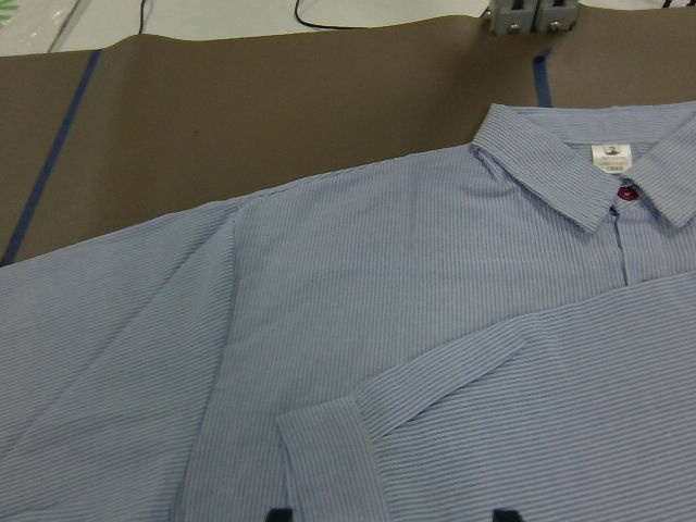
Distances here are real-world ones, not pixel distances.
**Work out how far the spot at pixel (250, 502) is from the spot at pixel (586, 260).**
0.244 meters

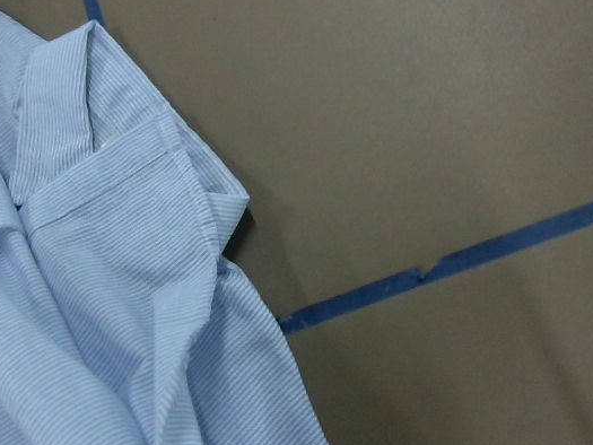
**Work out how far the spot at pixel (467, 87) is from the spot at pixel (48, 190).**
0.238 meters

